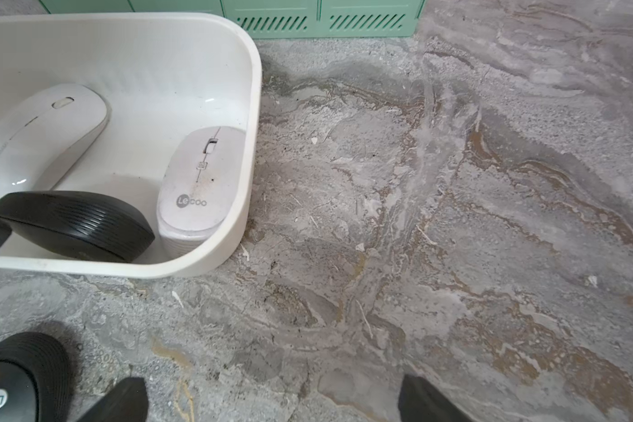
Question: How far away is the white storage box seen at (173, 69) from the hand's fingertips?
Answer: ~22.3 centimetres

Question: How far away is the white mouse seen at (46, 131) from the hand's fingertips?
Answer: ~24.7 centimetres

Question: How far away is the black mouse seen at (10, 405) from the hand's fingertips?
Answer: ~17.5 centimetres

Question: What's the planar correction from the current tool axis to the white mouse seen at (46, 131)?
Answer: left: 17.5 centimetres; up: 4.1 centimetres

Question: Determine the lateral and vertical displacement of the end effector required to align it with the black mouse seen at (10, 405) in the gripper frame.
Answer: left: 15.0 centimetres; down: 7.6 centimetres

